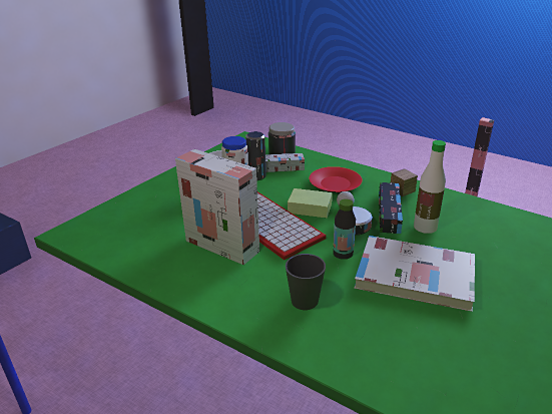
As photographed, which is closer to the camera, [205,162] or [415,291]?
[415,291]

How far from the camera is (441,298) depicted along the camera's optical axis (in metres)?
0.97

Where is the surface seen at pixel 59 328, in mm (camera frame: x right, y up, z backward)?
(-866, -488, -2104)

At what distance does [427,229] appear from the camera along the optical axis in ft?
3.92

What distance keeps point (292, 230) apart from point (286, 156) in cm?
36.4

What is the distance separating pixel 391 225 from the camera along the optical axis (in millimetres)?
1193

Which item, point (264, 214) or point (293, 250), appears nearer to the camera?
point (293, 250)

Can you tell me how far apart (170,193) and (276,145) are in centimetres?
35.8

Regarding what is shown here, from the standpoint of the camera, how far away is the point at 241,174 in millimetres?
1015

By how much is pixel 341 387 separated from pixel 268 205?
22.76 inches

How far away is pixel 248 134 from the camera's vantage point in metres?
1.40

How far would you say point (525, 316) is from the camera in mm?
946

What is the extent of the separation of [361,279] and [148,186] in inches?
27.47

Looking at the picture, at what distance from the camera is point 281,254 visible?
1123 millimetres

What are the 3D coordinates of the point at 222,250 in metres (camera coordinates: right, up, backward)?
(-0.117, -0.096, -1.130)

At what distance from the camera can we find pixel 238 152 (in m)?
1.33
